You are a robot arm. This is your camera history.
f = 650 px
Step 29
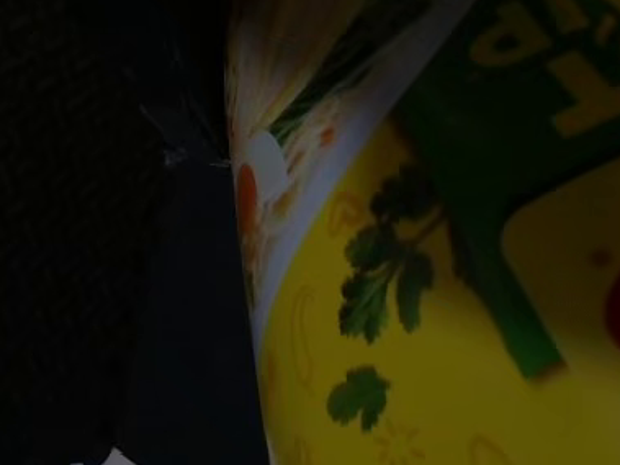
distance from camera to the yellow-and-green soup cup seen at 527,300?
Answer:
5.6 cm
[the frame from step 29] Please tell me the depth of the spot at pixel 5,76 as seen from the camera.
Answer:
49.1 cm
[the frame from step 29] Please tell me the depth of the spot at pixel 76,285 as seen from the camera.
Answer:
57.5 cm
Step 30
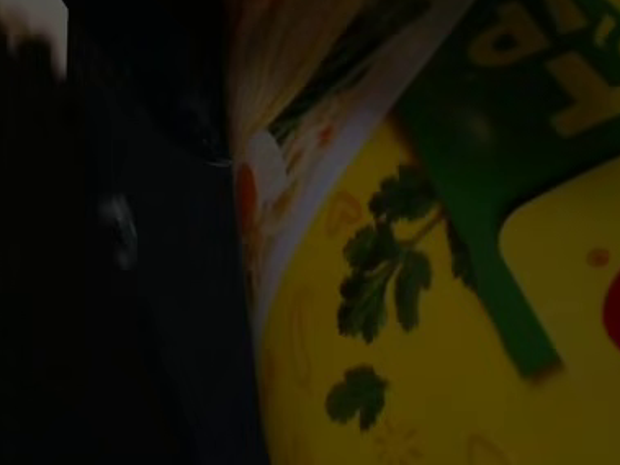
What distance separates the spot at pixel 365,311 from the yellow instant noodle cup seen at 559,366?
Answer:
1.8 cm
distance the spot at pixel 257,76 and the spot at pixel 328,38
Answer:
1.1 cm
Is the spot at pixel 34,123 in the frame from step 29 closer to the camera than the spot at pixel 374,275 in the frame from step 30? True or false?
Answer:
False
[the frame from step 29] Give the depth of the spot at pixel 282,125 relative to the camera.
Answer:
6.9 cm
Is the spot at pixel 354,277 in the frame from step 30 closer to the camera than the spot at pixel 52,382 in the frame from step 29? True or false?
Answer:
True
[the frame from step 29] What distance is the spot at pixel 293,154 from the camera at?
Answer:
6.7 cm
